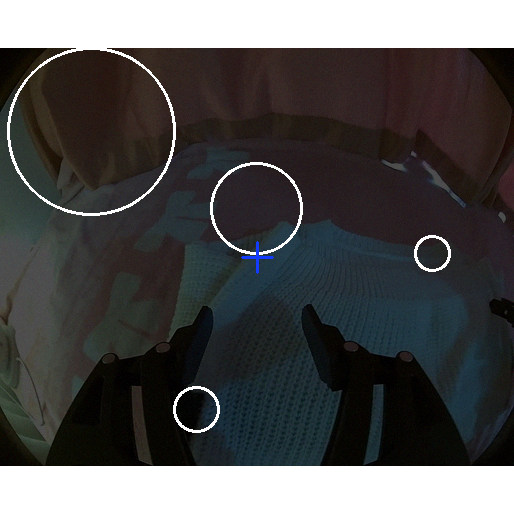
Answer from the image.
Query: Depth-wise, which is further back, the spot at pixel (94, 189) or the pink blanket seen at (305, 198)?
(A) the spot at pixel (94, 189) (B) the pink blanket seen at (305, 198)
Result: A
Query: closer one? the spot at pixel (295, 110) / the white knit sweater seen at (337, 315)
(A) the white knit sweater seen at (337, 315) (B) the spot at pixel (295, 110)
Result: A
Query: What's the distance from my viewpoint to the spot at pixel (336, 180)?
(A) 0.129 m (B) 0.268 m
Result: B
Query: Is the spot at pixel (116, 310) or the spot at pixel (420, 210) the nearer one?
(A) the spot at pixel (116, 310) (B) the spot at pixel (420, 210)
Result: A
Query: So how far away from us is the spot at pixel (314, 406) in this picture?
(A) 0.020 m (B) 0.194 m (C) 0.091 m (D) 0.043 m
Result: C
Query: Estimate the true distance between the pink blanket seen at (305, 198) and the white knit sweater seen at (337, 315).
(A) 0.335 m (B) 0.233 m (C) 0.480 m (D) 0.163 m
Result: D
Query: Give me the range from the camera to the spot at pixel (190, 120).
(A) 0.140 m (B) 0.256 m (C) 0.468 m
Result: B
